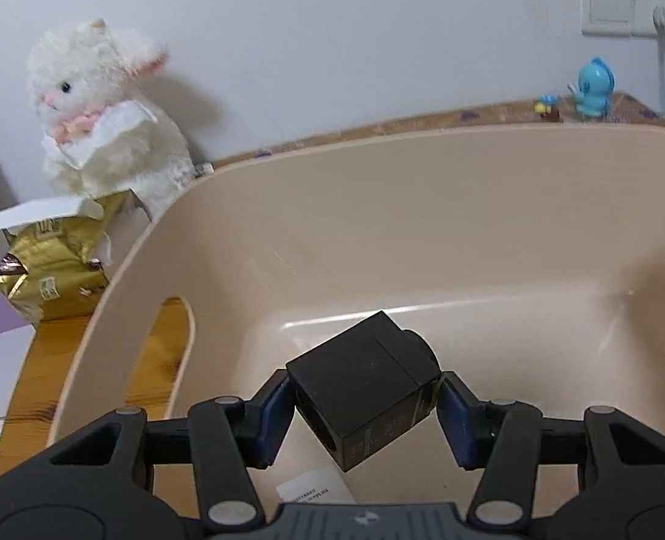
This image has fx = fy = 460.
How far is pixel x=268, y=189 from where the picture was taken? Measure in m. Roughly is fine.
0.25 meters or so.

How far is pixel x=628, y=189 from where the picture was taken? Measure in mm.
Looks like 222 millimeters.

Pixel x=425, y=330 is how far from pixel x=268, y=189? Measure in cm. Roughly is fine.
About 13 centimeters apart.

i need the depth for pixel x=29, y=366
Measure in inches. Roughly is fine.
I'd say 13 inches.

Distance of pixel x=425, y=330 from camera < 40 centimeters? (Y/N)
Y

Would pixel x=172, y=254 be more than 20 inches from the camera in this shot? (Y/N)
N

